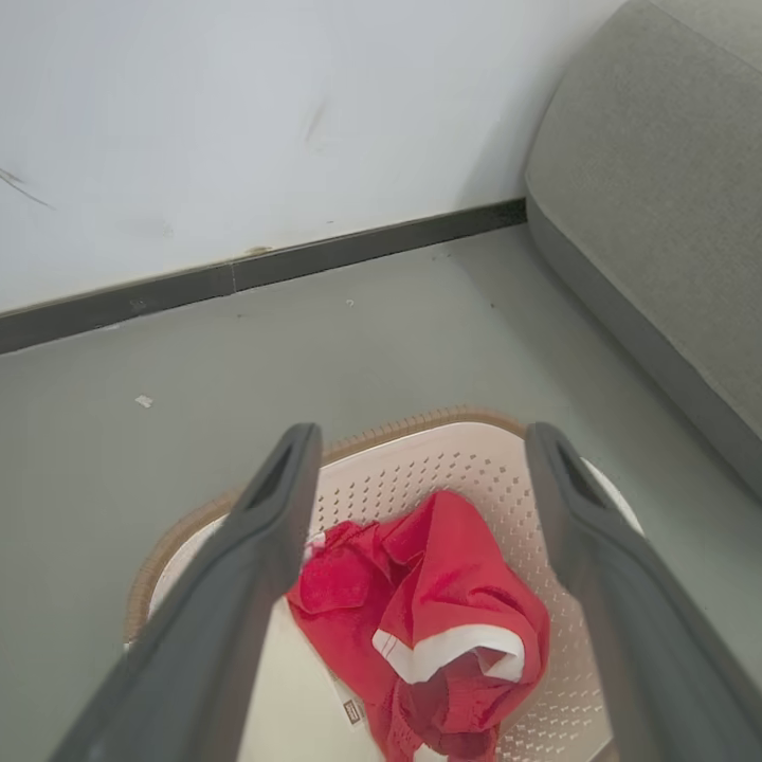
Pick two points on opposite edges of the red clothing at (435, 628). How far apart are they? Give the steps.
Physical size ≈ 14.5 cm
Edges: (348, 686), (516, 575)
Size in the image = √((516 − 348)² + (686 − 575)²) = 201 px
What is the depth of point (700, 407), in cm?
52.1
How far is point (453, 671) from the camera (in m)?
0.331
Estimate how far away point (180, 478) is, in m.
0.439
